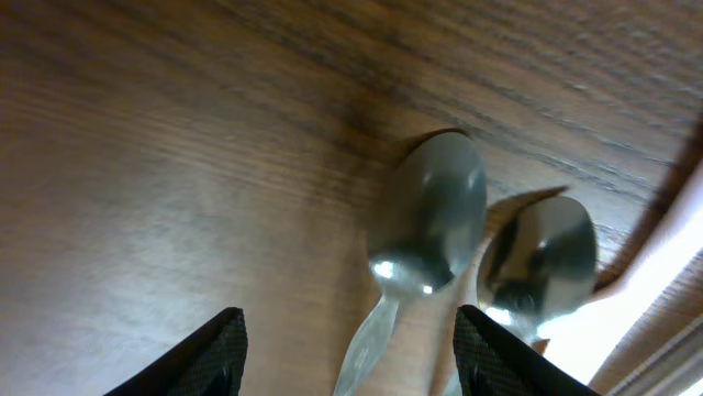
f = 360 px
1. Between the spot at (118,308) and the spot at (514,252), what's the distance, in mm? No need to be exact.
139 millimetres
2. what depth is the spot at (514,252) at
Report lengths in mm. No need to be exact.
98 millimetres
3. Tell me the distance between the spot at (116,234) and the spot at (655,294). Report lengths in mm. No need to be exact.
168 millimetres
